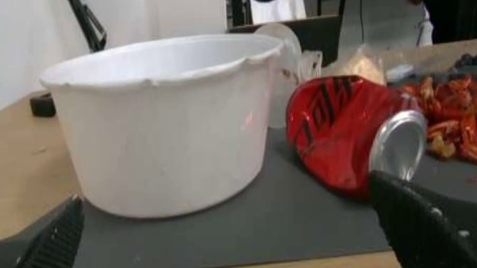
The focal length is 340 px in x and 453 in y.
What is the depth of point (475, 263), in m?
0.072
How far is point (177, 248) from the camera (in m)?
0.268
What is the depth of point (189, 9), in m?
0.791
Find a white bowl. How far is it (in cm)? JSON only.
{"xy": [165, 116], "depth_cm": 25.7}
